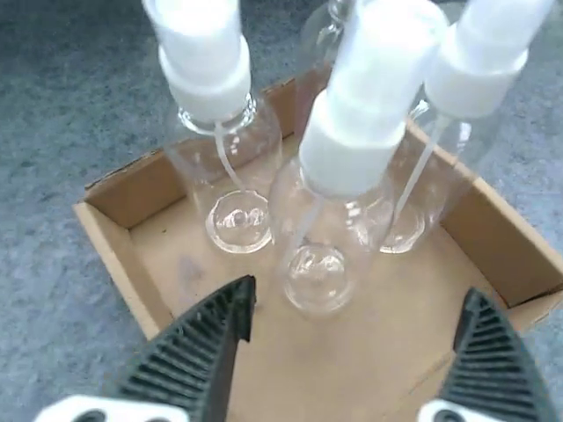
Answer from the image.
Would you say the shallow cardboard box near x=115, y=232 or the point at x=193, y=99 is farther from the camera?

shallow cardboard box near x=115, y=232

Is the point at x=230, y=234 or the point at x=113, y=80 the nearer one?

point at x=230, y=234

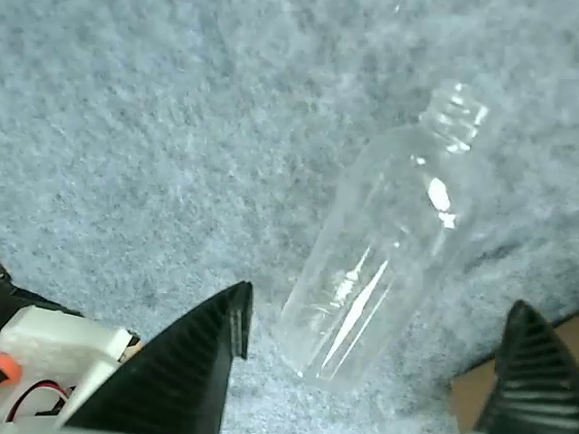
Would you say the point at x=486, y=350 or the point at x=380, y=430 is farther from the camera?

point at x=380, y=430

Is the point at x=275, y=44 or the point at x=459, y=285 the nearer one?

point at x=275, y=44

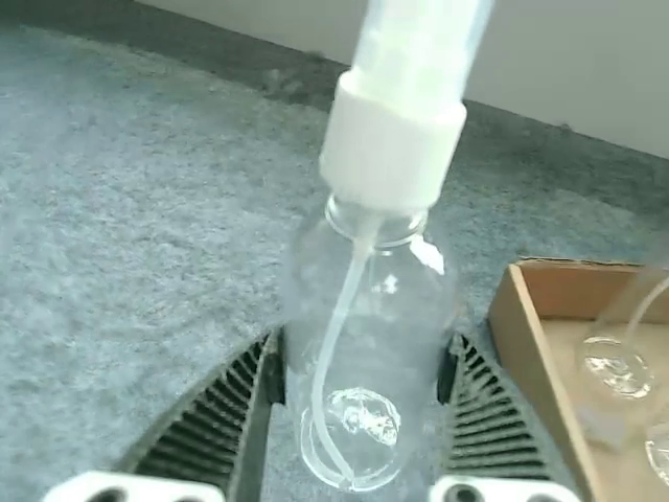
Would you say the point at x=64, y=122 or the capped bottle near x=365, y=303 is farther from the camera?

point at x=64, y=122

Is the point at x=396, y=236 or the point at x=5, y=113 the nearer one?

point at x=396, y=236

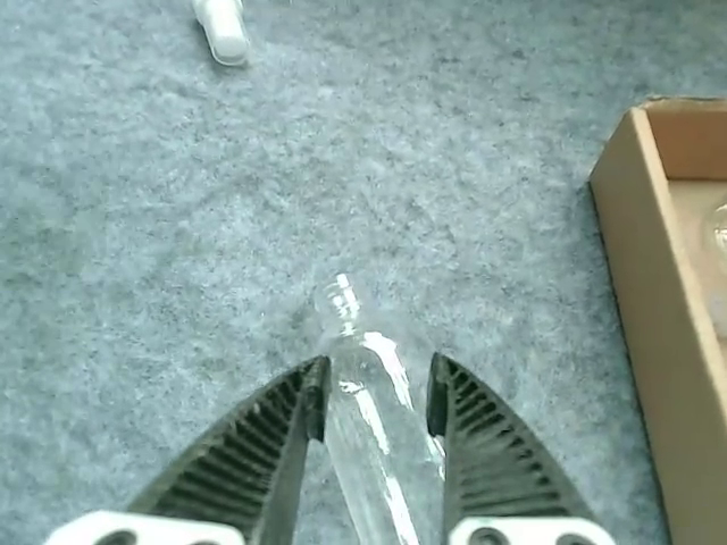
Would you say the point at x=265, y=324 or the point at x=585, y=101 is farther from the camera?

point at x=585, y=101

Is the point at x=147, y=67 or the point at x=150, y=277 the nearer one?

point at x=150, y=277

